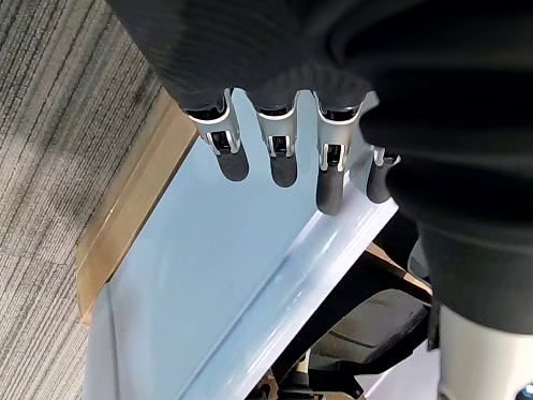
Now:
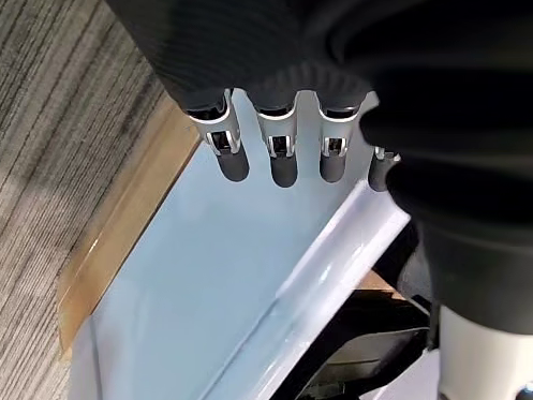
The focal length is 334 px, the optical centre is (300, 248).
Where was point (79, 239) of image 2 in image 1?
[97, 208]
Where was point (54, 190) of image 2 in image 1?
[71, 158]
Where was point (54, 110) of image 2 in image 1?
[69, 78]
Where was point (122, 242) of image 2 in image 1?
[135, 212]
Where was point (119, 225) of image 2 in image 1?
[132, 195]
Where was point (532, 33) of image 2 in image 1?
on the gripper
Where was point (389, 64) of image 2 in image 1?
on the gripper
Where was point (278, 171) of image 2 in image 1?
on the gripper
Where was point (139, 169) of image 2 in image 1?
[153, 140]
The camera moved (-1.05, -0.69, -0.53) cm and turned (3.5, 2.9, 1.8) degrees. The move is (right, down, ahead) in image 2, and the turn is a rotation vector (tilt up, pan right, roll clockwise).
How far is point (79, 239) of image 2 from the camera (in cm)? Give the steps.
In image 1: (97, 208)
Lens distortion: small
With the camera's turn undone = (97, 208) rotated by (-3.5, -2.9, -1.8) degrees = (73, 234)
Parallax in x = 73 − 79 = -6 px, too small to triangulate
Estimated depth ≈ 66.2 cm
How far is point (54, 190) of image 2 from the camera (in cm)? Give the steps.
In image 1: (71, 158)
Lens distortion: small
With the camera's turn undone = (71, 158) rotated by (-3.5, -2.9, -1.8) degrees = (46, 184)
Parallax in x = 46 − 54 = -8 px, too small to triangulate
Estimated depth ≈ 60.1 cm
